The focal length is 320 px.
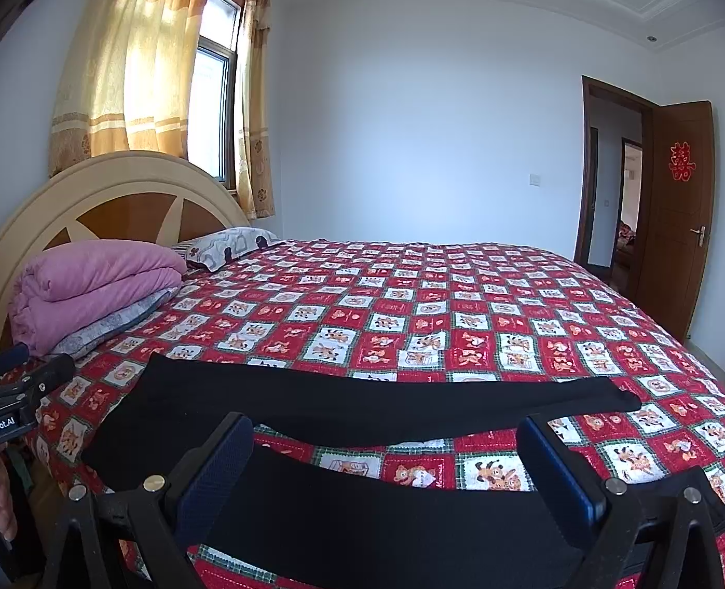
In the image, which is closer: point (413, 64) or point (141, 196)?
point (141, 196)

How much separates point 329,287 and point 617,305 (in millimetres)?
940

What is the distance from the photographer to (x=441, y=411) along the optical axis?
1.364 ft

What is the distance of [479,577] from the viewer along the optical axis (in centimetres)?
18.4

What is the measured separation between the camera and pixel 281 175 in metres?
2.51

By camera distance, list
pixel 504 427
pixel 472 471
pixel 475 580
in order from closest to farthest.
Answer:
1. pixel 475 580
2. pixel 472 471
3. pixel 504 427

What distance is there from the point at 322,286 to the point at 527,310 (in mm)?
601

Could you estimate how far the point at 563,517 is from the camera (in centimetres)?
5.9

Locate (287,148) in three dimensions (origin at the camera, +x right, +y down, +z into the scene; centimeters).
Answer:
(-63.4, -123.0, 242.7)

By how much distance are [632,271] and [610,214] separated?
146.9cm

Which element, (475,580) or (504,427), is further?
(504,427)

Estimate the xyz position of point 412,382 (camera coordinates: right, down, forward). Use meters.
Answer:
(0.079, 0.140, 0.491)

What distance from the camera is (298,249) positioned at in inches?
59.66

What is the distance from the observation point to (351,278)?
104.3cm

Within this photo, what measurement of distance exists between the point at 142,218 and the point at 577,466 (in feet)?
4.94

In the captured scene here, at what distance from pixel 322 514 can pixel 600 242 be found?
4633 mm

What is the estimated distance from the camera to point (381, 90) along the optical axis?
2149 mm

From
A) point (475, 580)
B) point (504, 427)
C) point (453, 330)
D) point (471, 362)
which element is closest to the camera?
point (475, 580)

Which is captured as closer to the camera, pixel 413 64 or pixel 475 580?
pixel 475 580

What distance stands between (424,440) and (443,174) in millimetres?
2293

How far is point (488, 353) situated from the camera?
0.57 metres

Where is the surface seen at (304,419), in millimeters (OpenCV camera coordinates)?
(-82, 170, 411)

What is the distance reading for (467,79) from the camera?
1986 mm
